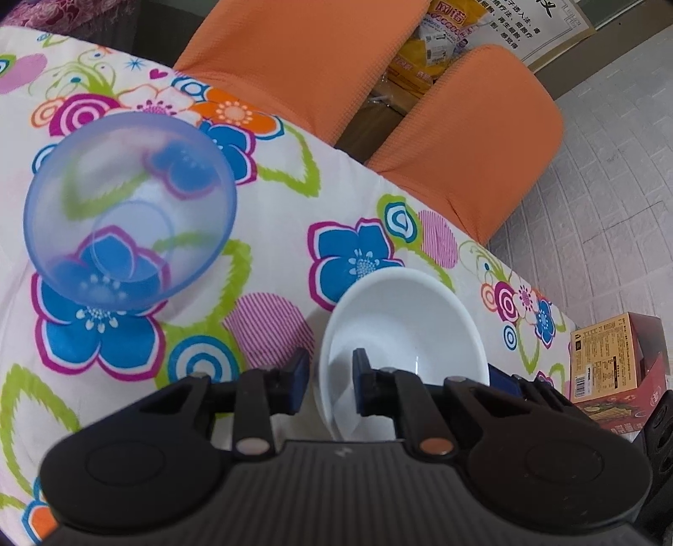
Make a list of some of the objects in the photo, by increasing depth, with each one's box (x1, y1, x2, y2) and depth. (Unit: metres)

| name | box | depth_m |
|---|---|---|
| orange chair | [175, 0, 428, 144] | 0.481 |
| orange chair | [367, 45, 563, 244] | 0.619 |
| yellow snack bag | [387, 0, 487, 97] | 0.729 |

